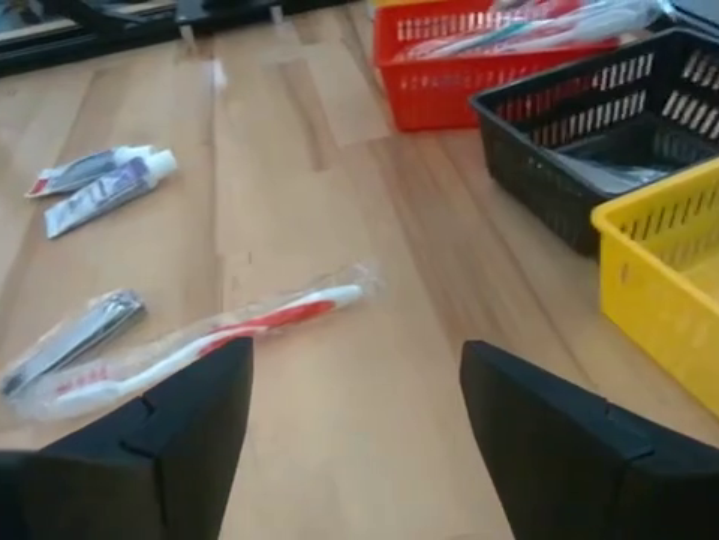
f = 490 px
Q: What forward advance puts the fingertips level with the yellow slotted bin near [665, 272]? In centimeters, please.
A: 6.4
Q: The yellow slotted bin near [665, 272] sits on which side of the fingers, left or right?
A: right
